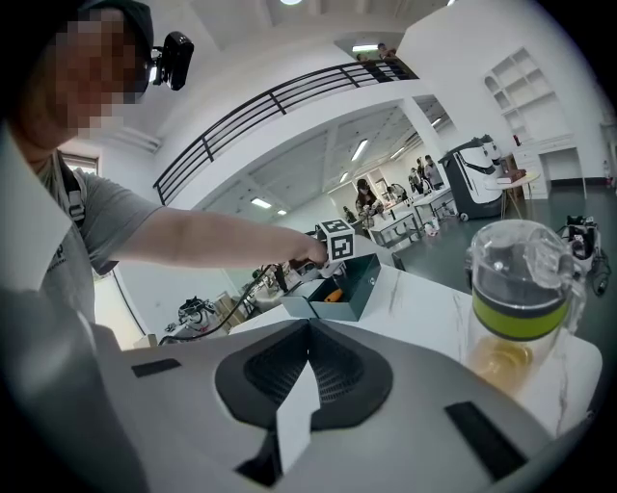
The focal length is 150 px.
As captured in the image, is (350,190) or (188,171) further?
(350,190)

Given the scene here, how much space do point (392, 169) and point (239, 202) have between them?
5.627m

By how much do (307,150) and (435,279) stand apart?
127.73 inches

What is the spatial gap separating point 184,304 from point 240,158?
7.830ft

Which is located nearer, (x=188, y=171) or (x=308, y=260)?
(x=308, y=260)

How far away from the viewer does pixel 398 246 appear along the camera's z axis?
245.1 centimetres

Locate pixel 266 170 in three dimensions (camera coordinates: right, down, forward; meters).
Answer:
(-0.930, -1.676, 2.880)

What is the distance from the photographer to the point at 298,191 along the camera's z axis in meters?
4.801

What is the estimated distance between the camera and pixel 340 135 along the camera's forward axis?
2.796 meters

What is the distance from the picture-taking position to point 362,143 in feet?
10.010

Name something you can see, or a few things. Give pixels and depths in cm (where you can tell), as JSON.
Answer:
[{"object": "orange handle", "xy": [333, 296], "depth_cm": 38.7}, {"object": "box", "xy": [364, 288], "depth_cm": 33.0}, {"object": "yellow-green band", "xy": [521, 324]}]

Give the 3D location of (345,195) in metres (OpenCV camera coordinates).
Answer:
(1.322, -1.920, 5.104)

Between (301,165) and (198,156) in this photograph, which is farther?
(301,165)

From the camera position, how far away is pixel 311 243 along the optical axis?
321 millimetres

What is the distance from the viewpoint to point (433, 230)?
1872 mm

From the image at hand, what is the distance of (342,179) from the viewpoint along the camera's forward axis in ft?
16.086

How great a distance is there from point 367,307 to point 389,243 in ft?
7.519

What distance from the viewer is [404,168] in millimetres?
4787
